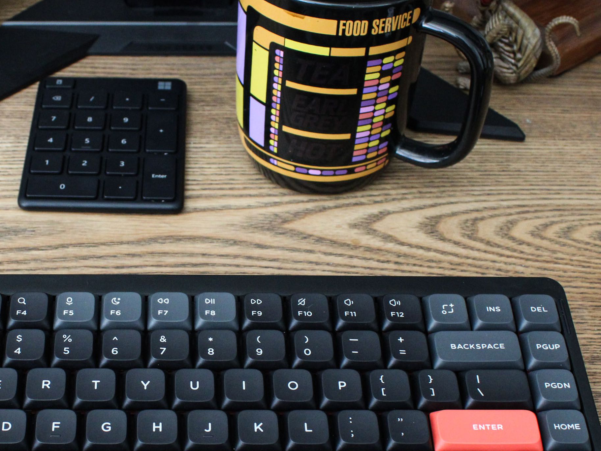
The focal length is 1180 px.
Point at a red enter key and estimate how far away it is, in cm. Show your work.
Position in the image: (485, 431)
Endpoints: (431, 429), (540, 433)
Apparent size = √((540 - 431)² + (433 - 429)²) = 109 px
Actual size ≈ 4.4 cm
Depth = focal length × actual size / apparent size = 1180 × 4.4 / 109 = 47.6 cm
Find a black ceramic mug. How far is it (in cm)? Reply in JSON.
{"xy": [340, 53], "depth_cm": 49.8}
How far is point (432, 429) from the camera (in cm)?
47.4
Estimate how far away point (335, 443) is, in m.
0.468
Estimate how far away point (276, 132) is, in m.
0.541
